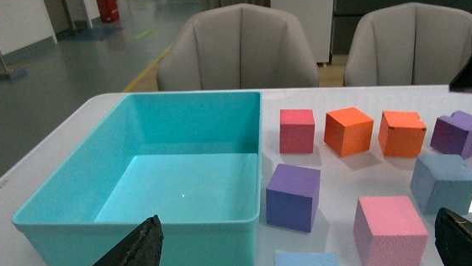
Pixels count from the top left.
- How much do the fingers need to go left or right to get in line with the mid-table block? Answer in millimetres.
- To line the gripper up with the mid-table block, it needs to move 227 millimeters to the right.
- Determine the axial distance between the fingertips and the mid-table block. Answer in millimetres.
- Projected onto the approach axis, the distance from the fingertips to the mid-table block comes to 264 millimeters.
